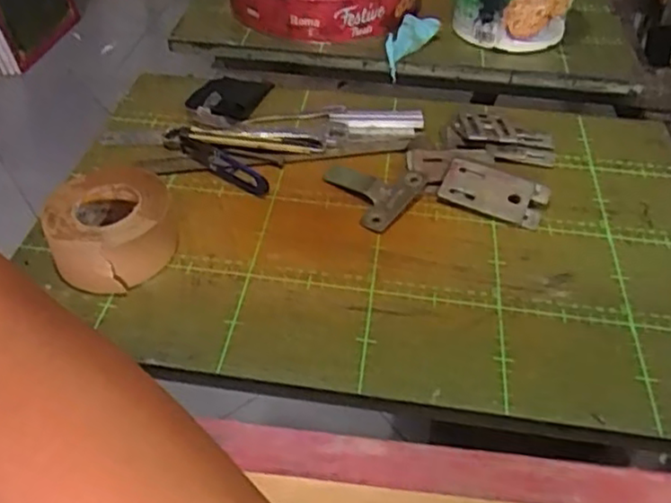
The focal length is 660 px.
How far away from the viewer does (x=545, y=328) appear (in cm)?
52.6

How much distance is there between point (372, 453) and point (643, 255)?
33.5 cm

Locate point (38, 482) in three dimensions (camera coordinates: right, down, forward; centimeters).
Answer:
(-11.1, 8.6, 25.0)

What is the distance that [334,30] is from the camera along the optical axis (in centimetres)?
80.5

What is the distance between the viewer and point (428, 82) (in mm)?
810

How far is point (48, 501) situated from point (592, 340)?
0.407m

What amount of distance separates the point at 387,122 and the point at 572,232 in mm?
219

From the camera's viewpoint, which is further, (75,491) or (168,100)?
(168,100)

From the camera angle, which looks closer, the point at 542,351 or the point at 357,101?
the point at 542,351

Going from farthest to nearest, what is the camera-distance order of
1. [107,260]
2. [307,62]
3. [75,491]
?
[307,62] > [107,260] > [75,491]

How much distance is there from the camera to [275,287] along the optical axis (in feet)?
1.777

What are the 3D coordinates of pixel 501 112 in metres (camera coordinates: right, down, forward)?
(0.181, -0.152, 0.720)

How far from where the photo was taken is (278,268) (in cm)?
55.3

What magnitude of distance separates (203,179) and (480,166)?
0.265 m

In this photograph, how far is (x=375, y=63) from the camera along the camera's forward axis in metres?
0.808

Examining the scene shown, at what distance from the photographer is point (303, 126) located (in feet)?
2.250

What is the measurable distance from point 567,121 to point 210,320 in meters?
0.444

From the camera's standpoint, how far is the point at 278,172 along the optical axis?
636mm

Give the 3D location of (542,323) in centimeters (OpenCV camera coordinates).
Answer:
(16.2, 5.6, 52.9)

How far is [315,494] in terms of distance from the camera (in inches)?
14.65

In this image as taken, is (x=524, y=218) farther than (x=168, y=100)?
No

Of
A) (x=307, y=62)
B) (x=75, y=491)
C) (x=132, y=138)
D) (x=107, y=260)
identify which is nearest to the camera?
(x=75, y=491)

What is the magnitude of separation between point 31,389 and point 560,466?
0.921 feet
